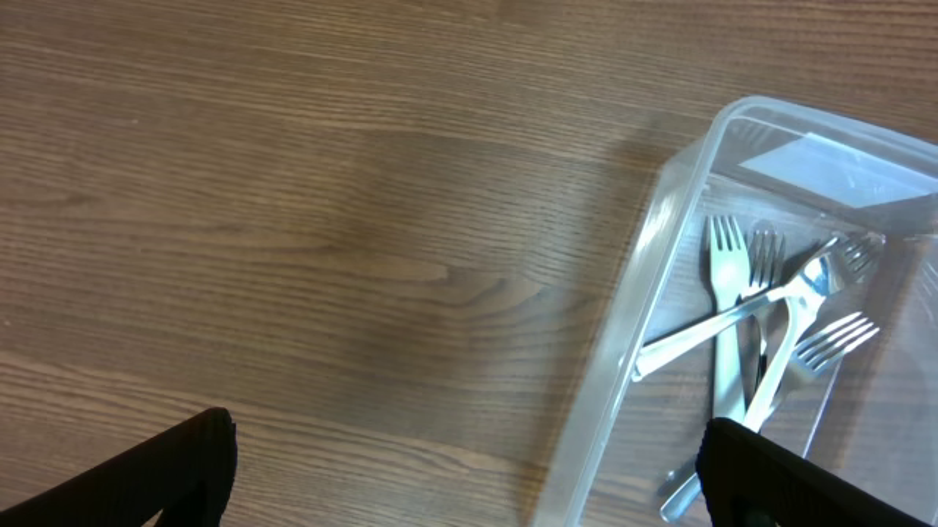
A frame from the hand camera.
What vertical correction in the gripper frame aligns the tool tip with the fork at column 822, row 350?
Down 12.5 cm.
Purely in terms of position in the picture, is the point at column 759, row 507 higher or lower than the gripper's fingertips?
Lower.
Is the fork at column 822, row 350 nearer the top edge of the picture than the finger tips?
Yes.
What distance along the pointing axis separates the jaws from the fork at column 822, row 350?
About 19.8 cm.
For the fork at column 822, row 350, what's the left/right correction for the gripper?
Right 24.5 cm.
